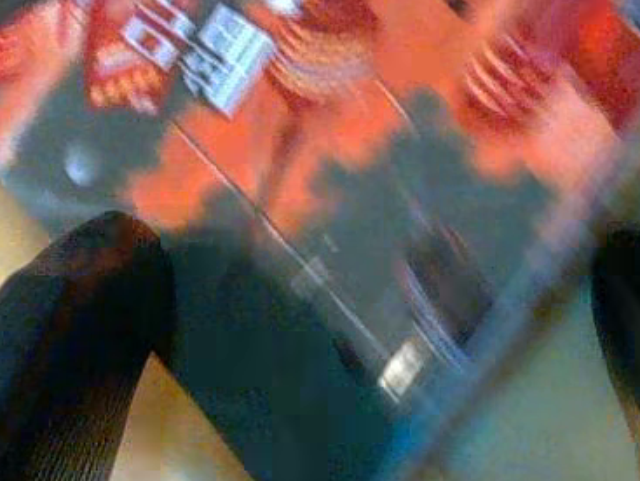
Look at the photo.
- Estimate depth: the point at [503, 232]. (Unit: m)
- 0.083 m
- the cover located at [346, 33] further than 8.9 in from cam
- No
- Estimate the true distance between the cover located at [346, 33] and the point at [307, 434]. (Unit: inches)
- 2.1 in
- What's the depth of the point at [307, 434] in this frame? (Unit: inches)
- 3.6 in
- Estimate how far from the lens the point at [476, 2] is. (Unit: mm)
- 87 mm
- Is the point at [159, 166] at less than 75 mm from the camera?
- No
